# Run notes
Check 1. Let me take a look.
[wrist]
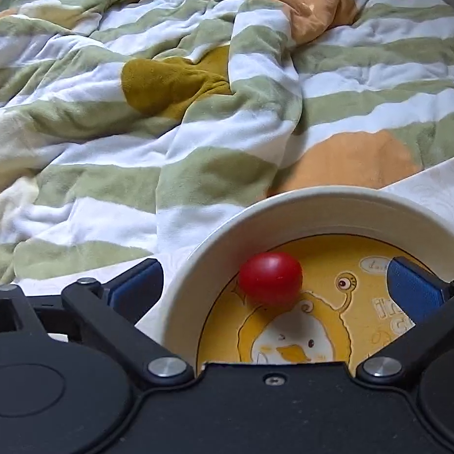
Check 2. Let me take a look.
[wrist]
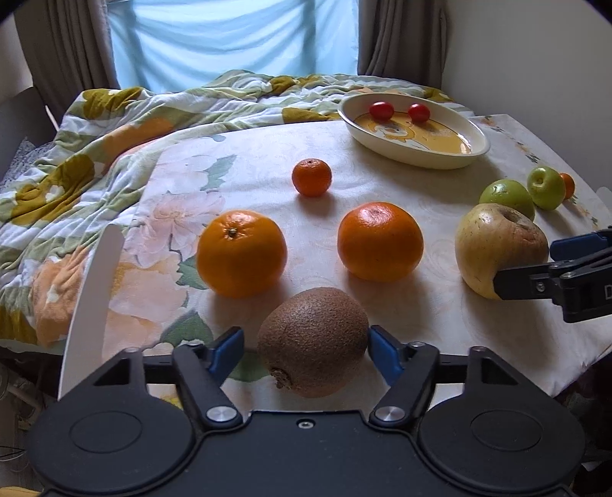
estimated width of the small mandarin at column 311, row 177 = 36 millimeters
